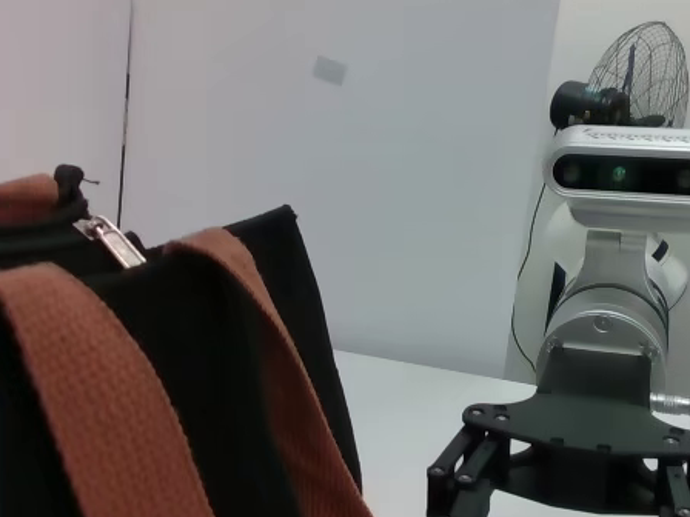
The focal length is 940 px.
Give me the range from the camera to point [310, 120]. Answer: About 942 mm.
how far is it point [364, 205] to the fan at [635, 65] Answer: About 1400 mm.
Measure how far point [310, 120] and point [358, 122] are from each other. Answer: About 48 mm.
